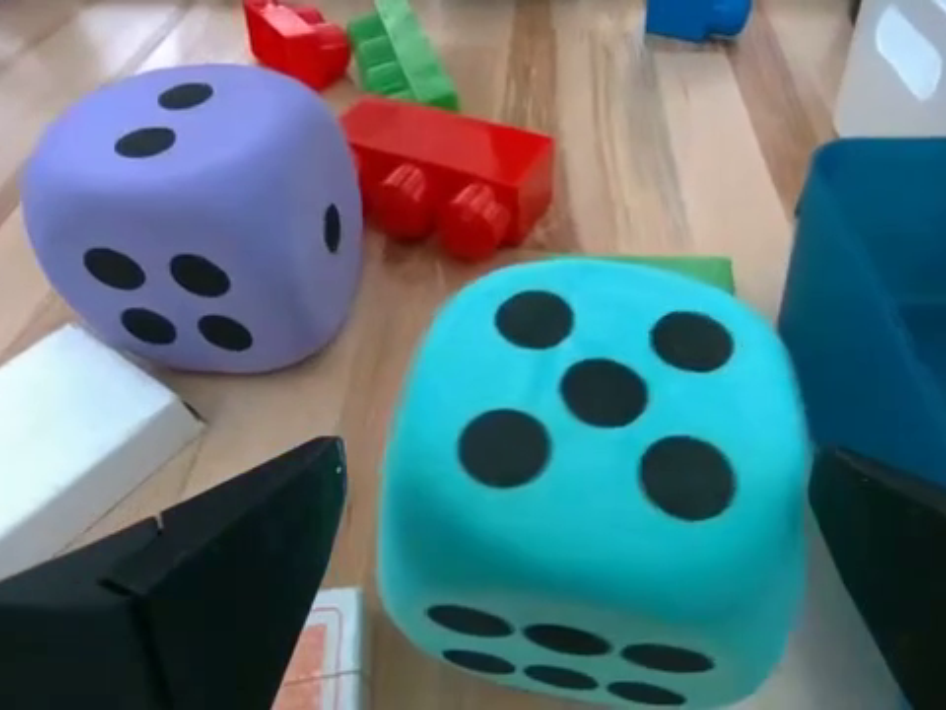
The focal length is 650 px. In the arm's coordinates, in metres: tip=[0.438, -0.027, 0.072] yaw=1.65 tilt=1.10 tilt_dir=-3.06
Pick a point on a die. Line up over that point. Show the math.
Die: pixel (592, 464)
Where the gripper would land: (584, 485)
Gap right in the image ≈ 0.001 m
Gap up in the image ≈ 0.004 m
Image right, in the arm's axes = (cos(yaw), sin(yaw)) = (cos(1.65), sin(1.65)) = (-0.079, 0.997)
Image up, in the arm's axes = (-sin(yaw), cos(yaw)) = (-0.997, -0.079)
Move = gap right × image right + gap up × image up = 0.001 × (-0.079, 0.997) + 0.004 × (-0.997, -0.079) = (-0.004, 0.001) m
Target = tip + move = (0.438, -0.027) + (-0.004, 0.001) = (0.434, -0.026) m
Length of the move = √((-0.004)² + 0.001²) = 0.004 m
Lined up before moving (within 0.02 m)? 0.004 < 0.02, so yes
